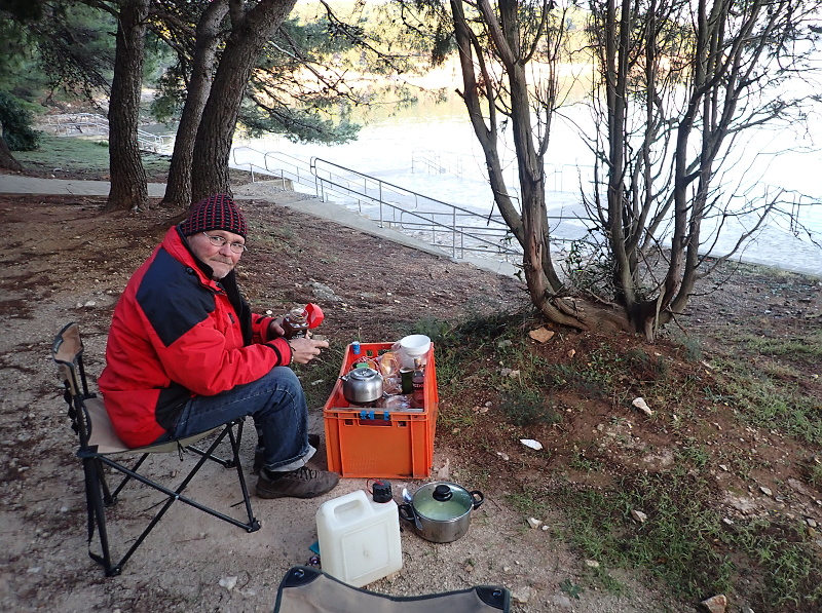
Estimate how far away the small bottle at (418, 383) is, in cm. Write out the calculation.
Edge pixels: (419, 357), (417, 408)
Actual span ≈ 27.7 cm
Span in the image = √((419 - 417)² + (408 - 357)²) = 51 px
Focal length ≈ 630 px
Depth = focal length · actual span / span in the image = 630 · 27.7 / 51 = 342.2 cm
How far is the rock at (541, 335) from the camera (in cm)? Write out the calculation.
Edge pixels: (528, 333), (555, 334)
Actual span ≈ 18.8 cm
Span in the image = √((555 - 528)² + (334 - 333)²) = 27 px
Depth = focal length · actual span / span in the image = 630 · 18.8 / 27 = 438.7 cm
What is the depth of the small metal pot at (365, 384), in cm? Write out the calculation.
Edge pixels: (342, 386), (383, 386)
Actual span ≈ 21.0 cm
Span in the image = 383 - 342 = 41 px
Depth = focal length · actual span / span in the image = 630 · 21.0 / 41 = 322.7 cm
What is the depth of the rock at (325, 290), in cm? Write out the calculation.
Edge pixels: (310, 282), (342, 301)
Actual span ≈ 42.1 cm
Span in the image = √((342 - 310)² + (301 - 282)²) = 37 px
Depth = focal length · actual span / span in the image = 630 · 42.1 / 37 = 716.8 cm
